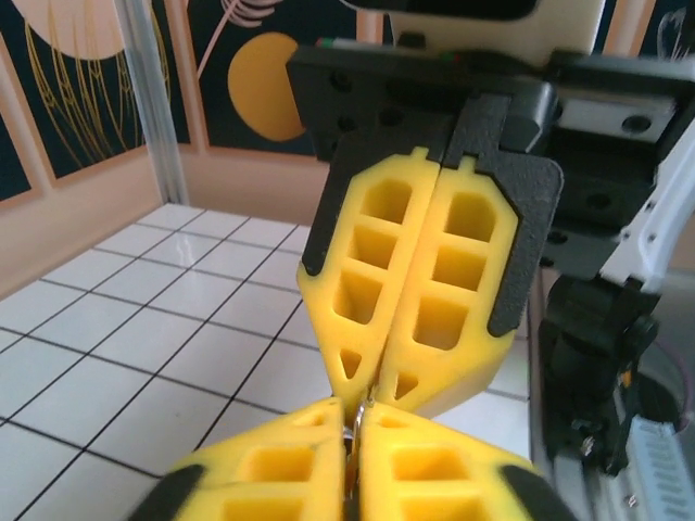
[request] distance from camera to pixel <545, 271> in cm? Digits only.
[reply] 66.0
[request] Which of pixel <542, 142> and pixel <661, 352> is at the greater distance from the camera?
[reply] pixel <661, 352>
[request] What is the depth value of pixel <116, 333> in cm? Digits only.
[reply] 54.0
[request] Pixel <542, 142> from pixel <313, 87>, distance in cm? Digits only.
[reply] 6.4
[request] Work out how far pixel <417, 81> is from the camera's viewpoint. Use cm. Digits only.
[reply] 10.9
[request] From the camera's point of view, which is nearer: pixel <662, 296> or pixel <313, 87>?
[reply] pixel <313, 87>
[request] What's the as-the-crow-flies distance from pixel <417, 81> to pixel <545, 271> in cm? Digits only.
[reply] 62.5
